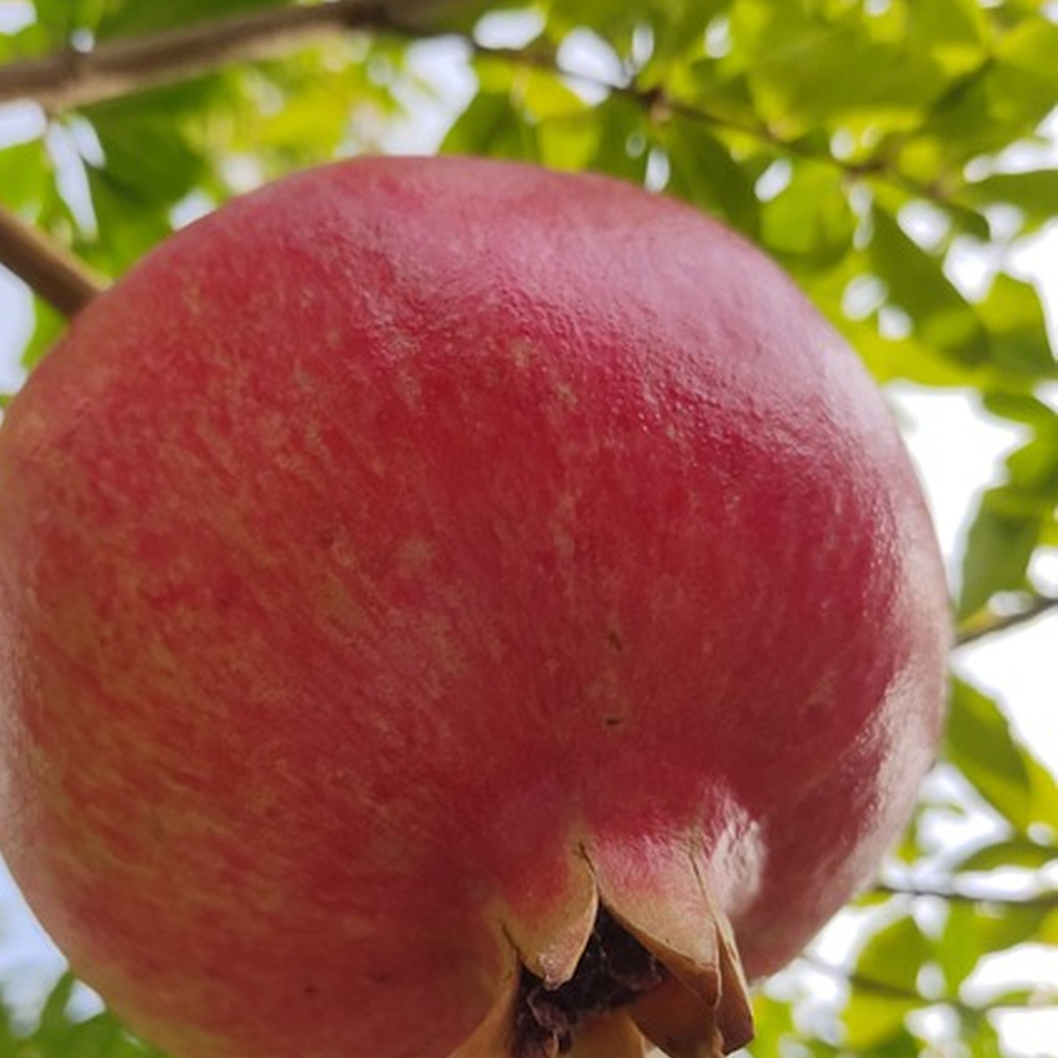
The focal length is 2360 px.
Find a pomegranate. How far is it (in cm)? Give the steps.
Position in the image: (450, 637)
Edges: (46, 922), (854, 360)
Size in pixels = sqrt((854 - 46)^2 + (922 - 360)^2) = 984 px
Actual size: about 9.3 cm
Distance from the camera = focal length * actual size / size in pixels = 2360 * 9.3 / 984 = 22.3 cm
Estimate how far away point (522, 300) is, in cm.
22.3
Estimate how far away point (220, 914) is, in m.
0.223
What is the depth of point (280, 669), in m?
0.216
